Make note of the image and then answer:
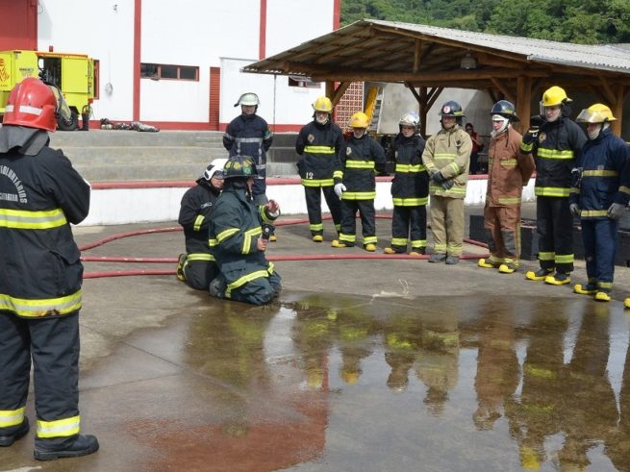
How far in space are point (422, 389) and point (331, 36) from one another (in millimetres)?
14540

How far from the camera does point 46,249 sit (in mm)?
4200

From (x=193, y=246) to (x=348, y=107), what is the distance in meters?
23.7

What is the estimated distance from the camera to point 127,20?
955 inches

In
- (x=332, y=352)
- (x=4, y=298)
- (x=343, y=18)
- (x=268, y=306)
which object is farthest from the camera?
(x=343, y=18)

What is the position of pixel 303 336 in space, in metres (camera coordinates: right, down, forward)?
(-0.09, 0.79, 6.88)

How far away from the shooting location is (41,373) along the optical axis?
4215mm

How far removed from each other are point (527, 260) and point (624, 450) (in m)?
6.69

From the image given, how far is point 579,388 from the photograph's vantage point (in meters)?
5.80

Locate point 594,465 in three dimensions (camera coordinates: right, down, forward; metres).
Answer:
(1.39, 1.15, 4.49)

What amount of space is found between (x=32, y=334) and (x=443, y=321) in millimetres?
4159

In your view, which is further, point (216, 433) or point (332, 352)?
point (332, 352)

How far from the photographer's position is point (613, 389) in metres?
5.81

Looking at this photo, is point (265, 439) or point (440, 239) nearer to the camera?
point (265, 439)

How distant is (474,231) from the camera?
12.8 m

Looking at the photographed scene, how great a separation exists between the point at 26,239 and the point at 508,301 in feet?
18.0

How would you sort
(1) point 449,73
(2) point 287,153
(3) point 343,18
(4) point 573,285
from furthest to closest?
(3) point 343,18
(2) point 287,153
(1) point 449,73
(4) point 573,285

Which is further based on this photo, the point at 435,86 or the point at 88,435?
the point at 435,86

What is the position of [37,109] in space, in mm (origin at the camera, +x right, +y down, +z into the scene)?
(-1362, -625, 4230)

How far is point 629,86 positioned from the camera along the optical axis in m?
22.1

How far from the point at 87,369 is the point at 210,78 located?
21271 millimetres

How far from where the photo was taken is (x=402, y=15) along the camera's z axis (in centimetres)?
7043

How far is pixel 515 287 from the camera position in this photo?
9294 mm
